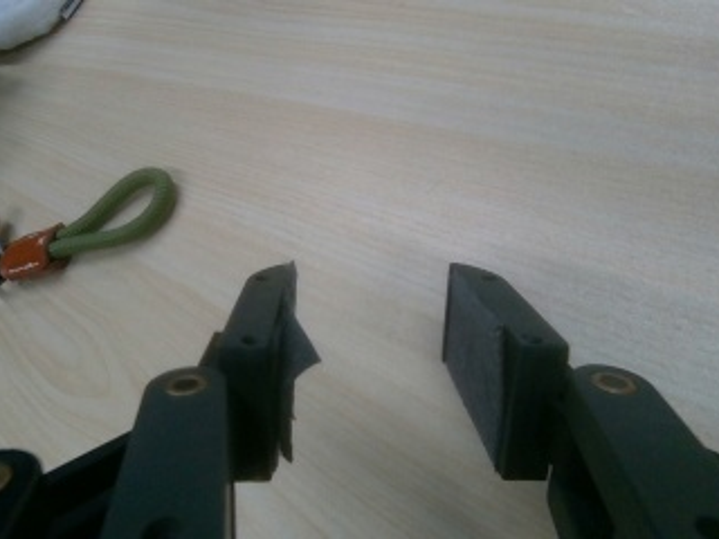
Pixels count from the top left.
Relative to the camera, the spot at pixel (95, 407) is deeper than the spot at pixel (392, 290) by 35 mm.
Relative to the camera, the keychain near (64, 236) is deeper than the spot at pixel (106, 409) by 35 mm.
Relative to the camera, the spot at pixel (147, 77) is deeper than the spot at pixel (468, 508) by 121 mm.
